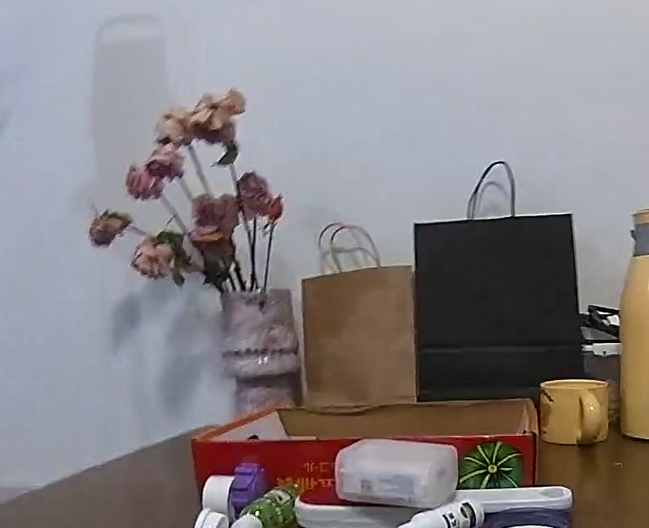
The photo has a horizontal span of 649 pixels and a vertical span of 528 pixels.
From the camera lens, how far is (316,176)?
1160 millimetres

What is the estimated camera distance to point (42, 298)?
136.1 centimetres

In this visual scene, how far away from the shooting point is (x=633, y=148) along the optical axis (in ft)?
3.212

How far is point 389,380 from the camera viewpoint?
3.279 feet

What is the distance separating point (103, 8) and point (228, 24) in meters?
0.371

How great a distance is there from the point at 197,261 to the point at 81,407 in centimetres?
49.8

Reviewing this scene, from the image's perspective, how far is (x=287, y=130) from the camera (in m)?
1.186

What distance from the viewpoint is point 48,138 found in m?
1.390

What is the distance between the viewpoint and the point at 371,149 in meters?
1.129

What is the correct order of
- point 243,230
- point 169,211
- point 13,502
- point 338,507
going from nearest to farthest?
1. point 338,507
2. point 13,502
3. point 243,230
4. point 169,211

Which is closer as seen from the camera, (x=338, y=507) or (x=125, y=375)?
(x=338, y=507)

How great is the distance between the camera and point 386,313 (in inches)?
40.55

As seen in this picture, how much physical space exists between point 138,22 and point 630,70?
1.025m

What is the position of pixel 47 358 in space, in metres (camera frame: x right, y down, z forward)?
(-0.643, 0.191, 1.347)

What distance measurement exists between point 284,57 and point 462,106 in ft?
1.188

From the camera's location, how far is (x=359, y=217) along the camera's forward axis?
112.5cm

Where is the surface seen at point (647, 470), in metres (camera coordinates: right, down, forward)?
(0.353, 0.211, 0.593)

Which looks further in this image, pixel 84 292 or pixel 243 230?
pixel 84 292

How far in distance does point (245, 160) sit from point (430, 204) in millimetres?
371

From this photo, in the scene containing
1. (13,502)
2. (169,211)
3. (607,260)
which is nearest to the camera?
(13,502)

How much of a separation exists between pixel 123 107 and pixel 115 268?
1.170ft

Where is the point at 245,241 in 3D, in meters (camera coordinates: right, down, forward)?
(-0.140, -0.043, 1.115)

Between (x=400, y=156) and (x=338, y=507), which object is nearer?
(x=338, y=507)
